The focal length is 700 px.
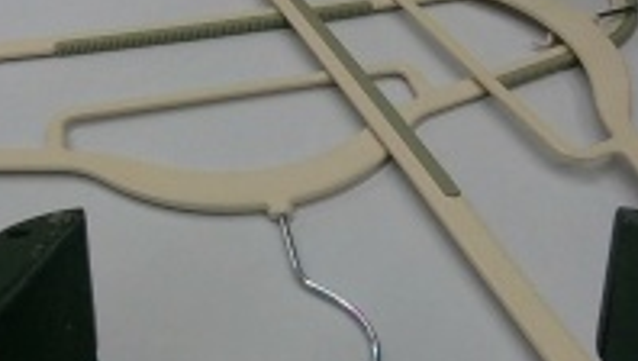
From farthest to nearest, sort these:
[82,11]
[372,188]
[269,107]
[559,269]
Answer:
1. [82,11]
2. [269,107]
3. [372,188]
4. [559,269]

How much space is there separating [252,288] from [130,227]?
0.050 meters

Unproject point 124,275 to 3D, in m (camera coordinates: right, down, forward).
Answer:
(-0.064, 0.031, 0.225)

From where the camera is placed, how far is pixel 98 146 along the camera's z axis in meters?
0.268

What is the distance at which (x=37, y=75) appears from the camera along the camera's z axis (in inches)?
11.74

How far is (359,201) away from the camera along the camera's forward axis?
0.834ft

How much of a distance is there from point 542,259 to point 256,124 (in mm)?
120

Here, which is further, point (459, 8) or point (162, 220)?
point (459, 8)

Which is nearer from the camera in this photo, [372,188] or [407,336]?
[407,336]

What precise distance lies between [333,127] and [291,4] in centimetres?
8.3

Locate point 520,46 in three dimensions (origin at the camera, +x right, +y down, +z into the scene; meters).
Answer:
(0.093, -0.062, 0.329)

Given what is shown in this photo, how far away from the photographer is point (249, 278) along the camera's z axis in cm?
22.6

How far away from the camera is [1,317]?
72 millimetres

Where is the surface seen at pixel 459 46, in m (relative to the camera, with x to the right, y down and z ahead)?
(0.063, -0.060, 0.321)

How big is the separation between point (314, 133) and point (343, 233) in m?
0.052

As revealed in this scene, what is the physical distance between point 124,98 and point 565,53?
0.195 m

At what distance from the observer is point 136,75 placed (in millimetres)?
301

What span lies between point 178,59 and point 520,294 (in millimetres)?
178

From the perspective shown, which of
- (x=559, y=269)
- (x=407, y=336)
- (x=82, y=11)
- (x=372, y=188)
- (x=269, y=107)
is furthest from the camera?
(x=82, y=11)

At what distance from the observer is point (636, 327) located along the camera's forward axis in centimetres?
9.3

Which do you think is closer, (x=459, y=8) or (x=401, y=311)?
(x=401, y=311)

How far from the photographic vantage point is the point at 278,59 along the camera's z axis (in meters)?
0.315

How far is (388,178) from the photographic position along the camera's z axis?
0.263m
